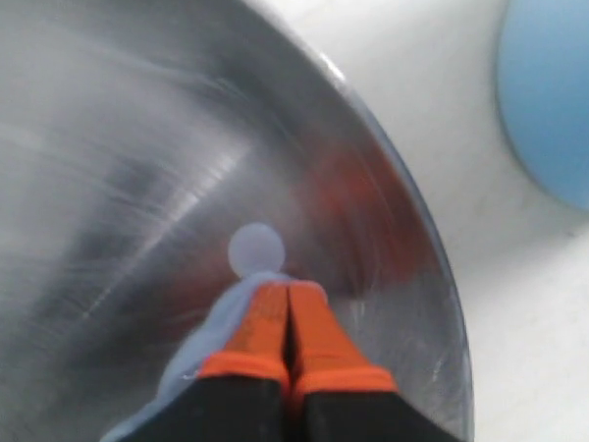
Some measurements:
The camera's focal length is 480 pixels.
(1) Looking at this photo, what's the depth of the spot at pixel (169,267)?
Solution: 11.9 cm
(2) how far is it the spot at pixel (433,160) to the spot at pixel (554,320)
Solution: 6.8 cm
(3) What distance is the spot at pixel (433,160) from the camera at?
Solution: 13.7 cm
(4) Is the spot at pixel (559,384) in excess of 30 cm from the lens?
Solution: no
